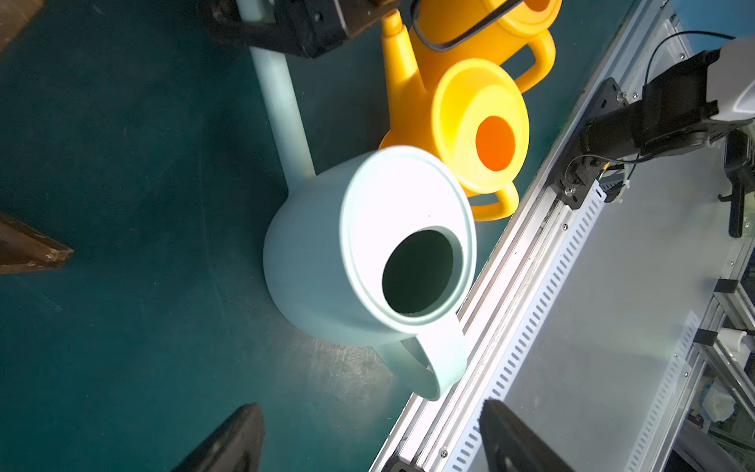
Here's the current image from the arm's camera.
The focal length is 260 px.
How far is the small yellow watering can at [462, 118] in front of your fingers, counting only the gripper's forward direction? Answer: Approximately 0.147 m.
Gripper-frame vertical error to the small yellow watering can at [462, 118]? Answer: 0.081 m up.
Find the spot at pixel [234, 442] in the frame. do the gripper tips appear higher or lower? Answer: Higher.
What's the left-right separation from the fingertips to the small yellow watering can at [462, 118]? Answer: 0.064 m to the right.
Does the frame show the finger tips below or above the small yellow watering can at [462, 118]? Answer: Below.
